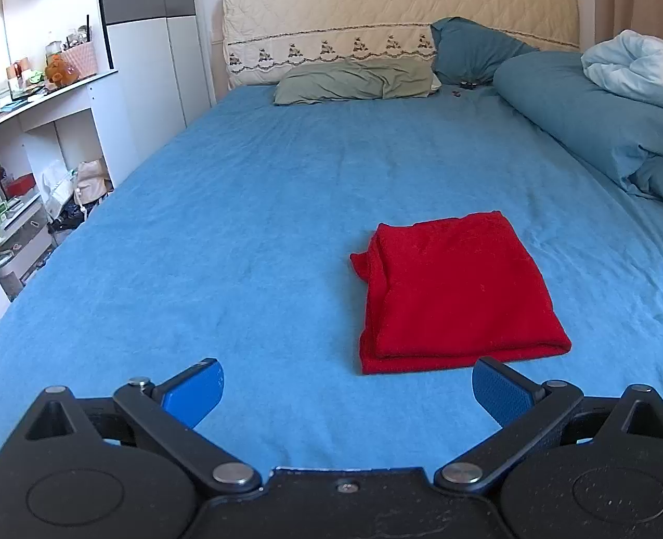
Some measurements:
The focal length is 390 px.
1. How far from the rolled blue duvet at 626,131 is the spot at pixel 541,422? Report lengths in metres. No need to be exact. Just the number.
0.84
2. How far from the red garment at 455,292 is the blue bed sheet at 247,235? Report lengths in metres. No need to be exact. Just the number.
0.34
3. How far from the spot at pixel 450,338 is the spot at pixel 124,97? Report lengths in metres. No need to be exact. Just the number.
1.31
4. How far from the spot at pixel 286,513 is the spot at pixel 458,116? Report lengths in metres. No need to be exact. Just the number.
1.22
5. How far from the spot at pixel 425,9 is the spot at pixel 342,293? Report lengths in metres. No need to be exact. Just the number.
1.56
6. Camera distance of the spot at pixel 458,116? Report lengths in metres. No need to be exact. Just the number.
1.09
7. How far away from the viewer does the blue bed sheet at 247,235 sit? Report lengths in metres. No need to be exact. Just the number.
0.62
8. Compare the depth of the rolled blue duvet at 626,131 and the red garment at 455,292. Which is farther?
rolled blue duvet
